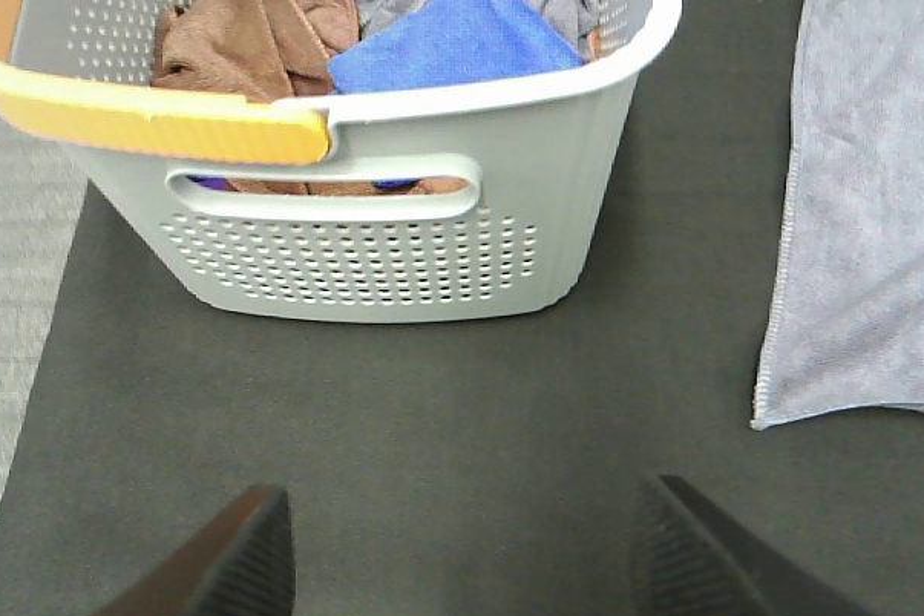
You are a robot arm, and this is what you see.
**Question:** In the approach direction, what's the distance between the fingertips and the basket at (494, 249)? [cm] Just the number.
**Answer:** 23.1

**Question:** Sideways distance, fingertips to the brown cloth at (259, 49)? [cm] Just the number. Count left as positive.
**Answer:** 10.5

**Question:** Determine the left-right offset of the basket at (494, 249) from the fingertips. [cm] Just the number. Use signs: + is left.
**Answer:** -2.1

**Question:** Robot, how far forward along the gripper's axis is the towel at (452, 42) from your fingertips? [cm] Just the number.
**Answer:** 34.4

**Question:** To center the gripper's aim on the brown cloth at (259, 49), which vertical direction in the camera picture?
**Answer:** up

